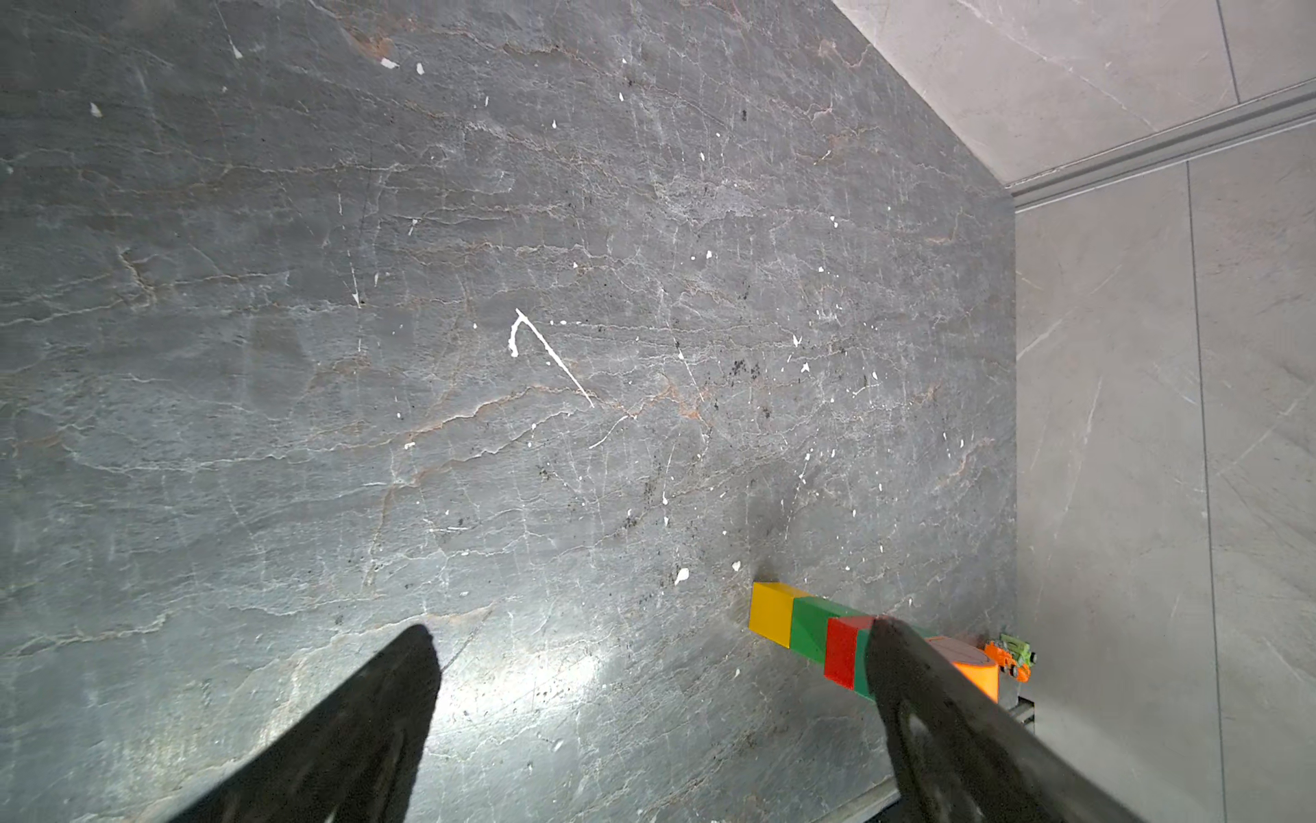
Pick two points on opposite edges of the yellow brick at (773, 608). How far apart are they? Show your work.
Physical span ≈ 3.9 cm
Edges: (763, 635), (784, 583)
Span in the image = √((784 - 763)² + (635 - 583)²) = 56 px
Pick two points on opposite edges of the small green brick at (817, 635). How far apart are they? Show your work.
Physical span ≈ 3.7 cm
Edges: (809, 658), (830, 601)
Span in the image = √((830 - 809)² + (658 - 601)²) = 61 px
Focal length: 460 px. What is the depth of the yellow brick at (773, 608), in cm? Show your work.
Depth = focal length · physical span / span in the image = 460 · 3.9 / 56 = 32.0 cm
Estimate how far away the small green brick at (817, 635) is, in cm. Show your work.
Depth = focal length · physical span / span in the image = 460 · 3.7 / 61 = 27.9 cm
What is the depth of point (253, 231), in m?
0.195
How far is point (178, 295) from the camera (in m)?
0.181
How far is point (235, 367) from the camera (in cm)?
18.9
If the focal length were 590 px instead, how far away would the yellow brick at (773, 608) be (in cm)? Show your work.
Depth = focal length · physical span / span in the image = 590 · 3.9 / 56 = 41.1 cm
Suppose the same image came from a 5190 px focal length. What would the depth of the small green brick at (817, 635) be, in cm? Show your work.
Depth = focal length · physical span / span in the image = 5190 · 3.7 / 61 = 314.8 cm
